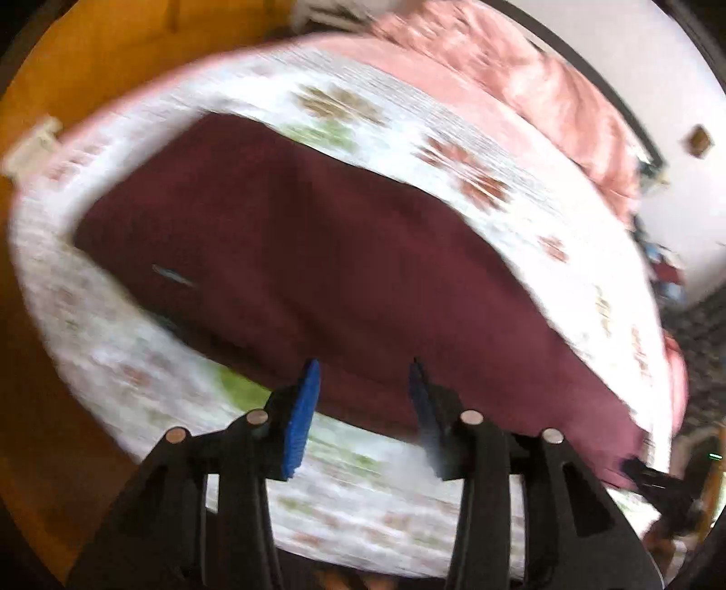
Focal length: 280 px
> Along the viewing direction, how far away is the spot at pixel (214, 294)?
About 165 millimetres
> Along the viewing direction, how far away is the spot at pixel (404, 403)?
About 181 millimetres
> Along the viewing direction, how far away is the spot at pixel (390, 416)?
About 173 millimetres
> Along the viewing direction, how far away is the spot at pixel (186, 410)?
About 128 millimetres
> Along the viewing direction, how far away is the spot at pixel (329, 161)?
About 247 millimetres
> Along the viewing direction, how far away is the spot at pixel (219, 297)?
About 165 millimetres
